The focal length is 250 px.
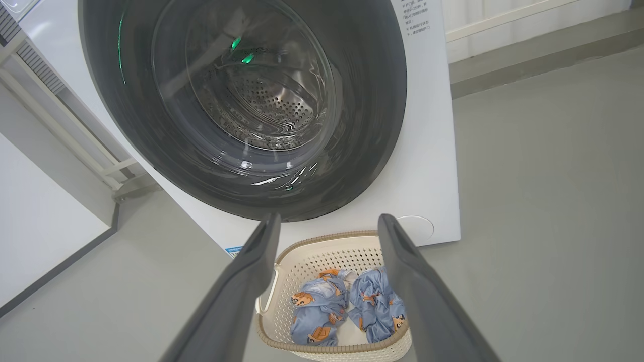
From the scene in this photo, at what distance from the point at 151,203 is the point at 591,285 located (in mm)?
1926

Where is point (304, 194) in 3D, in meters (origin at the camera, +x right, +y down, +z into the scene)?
(-0.034, 0.025, 0.466)

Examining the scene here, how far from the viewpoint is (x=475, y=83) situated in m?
1.075

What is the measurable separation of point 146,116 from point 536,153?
0.947m

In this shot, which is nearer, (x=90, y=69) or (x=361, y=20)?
(x=361, y=20)

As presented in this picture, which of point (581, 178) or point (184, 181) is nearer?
point (184, 181)

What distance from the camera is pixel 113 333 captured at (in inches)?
30.08

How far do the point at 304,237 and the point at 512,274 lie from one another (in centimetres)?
44.4

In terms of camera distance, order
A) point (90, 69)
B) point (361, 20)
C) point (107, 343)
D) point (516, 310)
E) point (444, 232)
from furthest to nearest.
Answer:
point (107, 343) > point (444, 232) > point (516, 310) > point (90, 69) > point (361, 20)

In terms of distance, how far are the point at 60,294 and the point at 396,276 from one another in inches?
69.60

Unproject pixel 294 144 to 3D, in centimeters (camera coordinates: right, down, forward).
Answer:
(-5.6, -7.2, 49.5)

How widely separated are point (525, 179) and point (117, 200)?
87.20 inches

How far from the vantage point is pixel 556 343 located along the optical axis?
1.181ft

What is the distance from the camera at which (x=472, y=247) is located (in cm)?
54.8

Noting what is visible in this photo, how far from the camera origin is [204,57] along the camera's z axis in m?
0.412

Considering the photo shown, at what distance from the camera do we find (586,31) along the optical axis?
3.291 feet

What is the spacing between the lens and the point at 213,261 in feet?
2.789

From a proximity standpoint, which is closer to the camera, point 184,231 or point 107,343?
point 107,343

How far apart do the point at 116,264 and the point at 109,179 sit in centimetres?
89.7

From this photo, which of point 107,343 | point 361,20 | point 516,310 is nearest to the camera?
point 361,20

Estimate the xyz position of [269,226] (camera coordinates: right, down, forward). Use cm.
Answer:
(-2.1, 1.8, 9.7)

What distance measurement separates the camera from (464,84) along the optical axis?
1.086 meters

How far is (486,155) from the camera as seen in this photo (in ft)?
2.527
